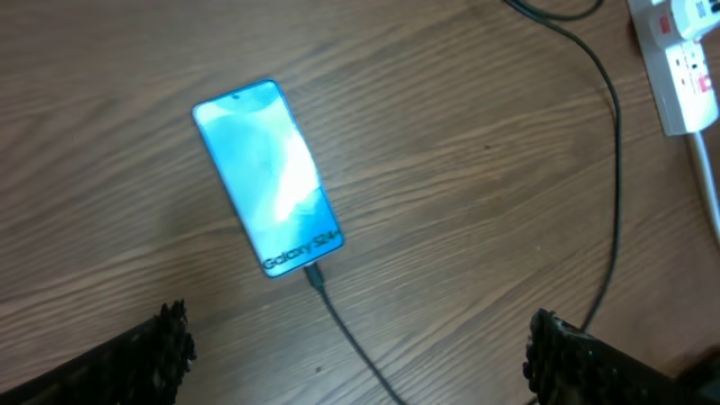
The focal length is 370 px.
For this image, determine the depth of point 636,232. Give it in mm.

approx. 427 mm

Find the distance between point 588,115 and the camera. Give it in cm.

approx. 40.5 cm

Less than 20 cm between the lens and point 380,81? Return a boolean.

false

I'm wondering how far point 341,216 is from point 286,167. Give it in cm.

approx. 6.7 cm

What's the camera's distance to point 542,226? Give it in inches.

approx. 15.4 in

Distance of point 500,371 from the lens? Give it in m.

approx. 0.381 m

